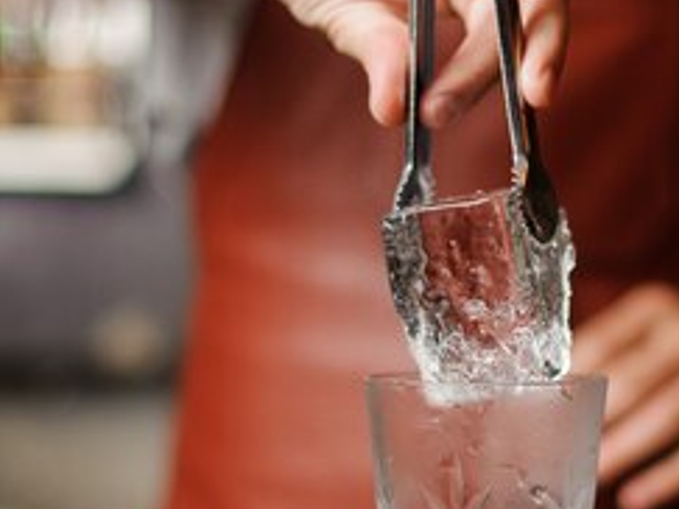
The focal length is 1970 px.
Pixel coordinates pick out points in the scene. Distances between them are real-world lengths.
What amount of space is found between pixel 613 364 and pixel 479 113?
0.28 meters

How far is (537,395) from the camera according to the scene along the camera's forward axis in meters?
0.87

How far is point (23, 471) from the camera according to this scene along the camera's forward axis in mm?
2874

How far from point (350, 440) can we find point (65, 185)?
1.12 metres

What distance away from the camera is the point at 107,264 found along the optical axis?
281 cm

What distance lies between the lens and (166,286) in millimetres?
2783

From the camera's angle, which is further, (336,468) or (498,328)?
(336,468)

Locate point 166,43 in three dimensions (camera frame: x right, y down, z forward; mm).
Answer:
(-158, -193, 1848)

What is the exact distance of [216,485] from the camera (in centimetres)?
182

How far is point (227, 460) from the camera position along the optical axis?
71.4 inches

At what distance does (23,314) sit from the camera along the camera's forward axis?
2.82 meters

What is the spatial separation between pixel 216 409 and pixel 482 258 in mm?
924

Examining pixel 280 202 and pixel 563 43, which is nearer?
pixel 563 43

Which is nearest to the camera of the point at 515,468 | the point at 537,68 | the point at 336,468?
the point at 515,468

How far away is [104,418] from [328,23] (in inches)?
69.9

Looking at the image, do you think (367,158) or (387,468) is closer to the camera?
(387,468)

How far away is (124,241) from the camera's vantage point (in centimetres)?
280

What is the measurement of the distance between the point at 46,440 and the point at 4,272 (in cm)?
25

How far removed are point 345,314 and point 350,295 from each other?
0.06 feet

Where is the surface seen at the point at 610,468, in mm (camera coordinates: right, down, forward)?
(211, 166, 1521)

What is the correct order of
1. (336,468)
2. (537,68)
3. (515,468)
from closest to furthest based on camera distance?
1. (515,468)
2. (537,68)
3. (336,468)

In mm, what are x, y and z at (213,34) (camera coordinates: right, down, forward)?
(-113, -199, 1824)

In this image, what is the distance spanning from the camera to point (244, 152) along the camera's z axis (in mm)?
1825
